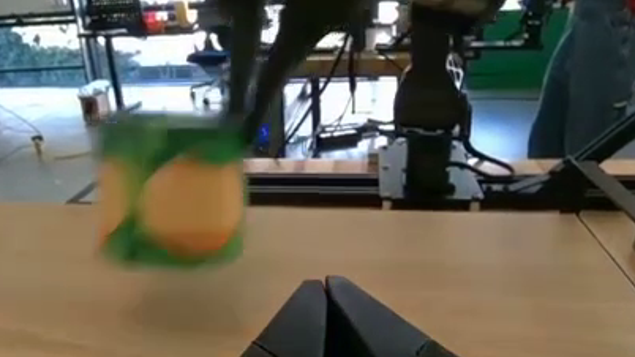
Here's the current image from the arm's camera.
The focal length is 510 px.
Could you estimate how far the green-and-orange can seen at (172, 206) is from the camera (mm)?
Approx. 199 millimeters
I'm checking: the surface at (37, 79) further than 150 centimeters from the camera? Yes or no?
Yes
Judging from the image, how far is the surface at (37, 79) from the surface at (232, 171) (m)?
Approx. 3.96 meters
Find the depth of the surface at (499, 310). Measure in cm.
Approx. 22 centimeters
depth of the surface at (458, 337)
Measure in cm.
Approx. 20 centimeters
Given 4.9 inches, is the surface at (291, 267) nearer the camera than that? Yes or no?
No
